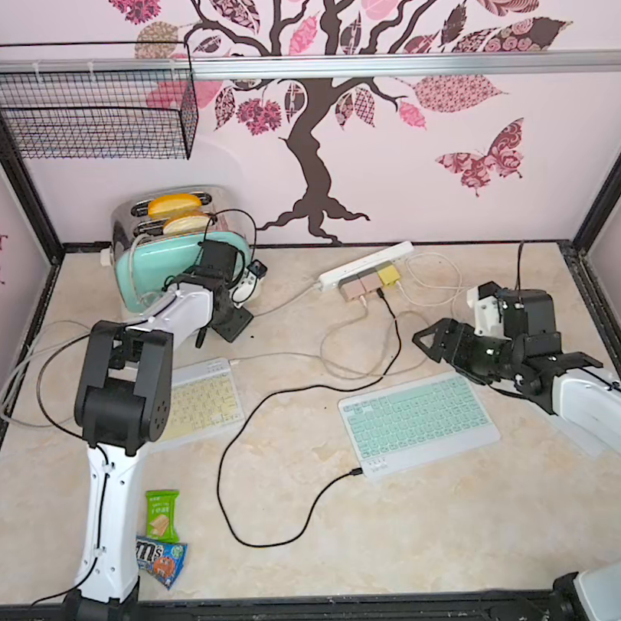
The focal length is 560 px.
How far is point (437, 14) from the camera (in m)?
0.896
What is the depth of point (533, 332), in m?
0.710
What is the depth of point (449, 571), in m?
0.814
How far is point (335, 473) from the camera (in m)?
0.908
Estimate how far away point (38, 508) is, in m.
0.880
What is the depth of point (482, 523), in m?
0.858
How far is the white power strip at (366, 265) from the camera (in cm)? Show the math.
Opposite edges: (319, 286), (413, 244)
True span ≈ 22.6 cm
Apparent span = √((413 − 319)² + (286 − 244)²) = 103 px
Depth = focal length × true span / apparent span = 560 × 22.6 / 103 = 122.9 cm
